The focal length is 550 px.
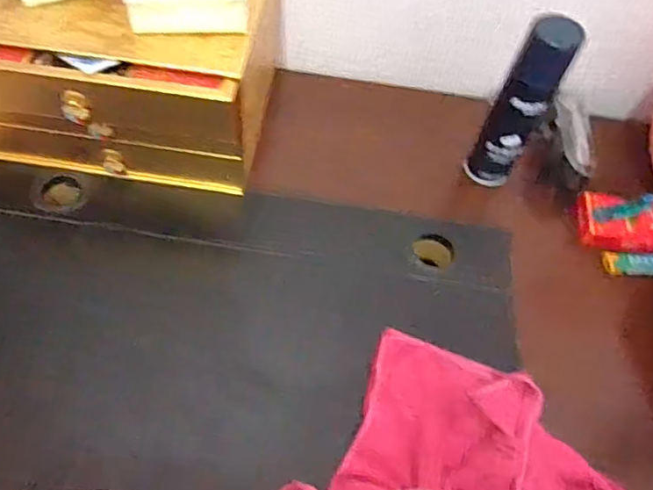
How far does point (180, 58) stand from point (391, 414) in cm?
37.6

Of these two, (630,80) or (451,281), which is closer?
(451,281)

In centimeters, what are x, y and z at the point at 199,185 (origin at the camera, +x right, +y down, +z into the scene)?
(-14.8, -6.8, 62.9)

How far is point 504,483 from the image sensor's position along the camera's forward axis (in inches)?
18.40

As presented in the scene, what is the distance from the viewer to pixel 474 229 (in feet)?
2.01

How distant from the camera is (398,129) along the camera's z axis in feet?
2.79

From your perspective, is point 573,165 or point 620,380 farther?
point 573,165

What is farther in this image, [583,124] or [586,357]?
[583,124]

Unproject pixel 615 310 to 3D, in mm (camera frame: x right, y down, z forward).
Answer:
(318, 74, 635)

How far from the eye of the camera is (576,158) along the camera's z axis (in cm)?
66.0

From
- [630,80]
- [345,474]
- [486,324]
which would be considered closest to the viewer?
[345,474]

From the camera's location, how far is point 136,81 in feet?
1.65

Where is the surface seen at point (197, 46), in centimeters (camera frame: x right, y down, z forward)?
(-12.0, -18.2, 51.3)

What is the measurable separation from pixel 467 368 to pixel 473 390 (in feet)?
0.07

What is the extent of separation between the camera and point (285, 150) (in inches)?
32.86

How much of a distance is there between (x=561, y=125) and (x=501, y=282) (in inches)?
8.93

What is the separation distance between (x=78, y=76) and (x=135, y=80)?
51 millimetres

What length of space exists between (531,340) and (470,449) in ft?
0.77

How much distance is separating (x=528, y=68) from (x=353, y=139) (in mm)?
313

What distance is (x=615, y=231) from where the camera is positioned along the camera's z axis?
24.84 inches

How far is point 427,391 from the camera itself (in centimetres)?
50.3

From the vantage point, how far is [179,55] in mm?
508

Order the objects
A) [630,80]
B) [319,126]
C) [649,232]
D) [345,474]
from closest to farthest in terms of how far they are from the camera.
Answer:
[345,474]
[649,232]
[319,126]
[630,80]
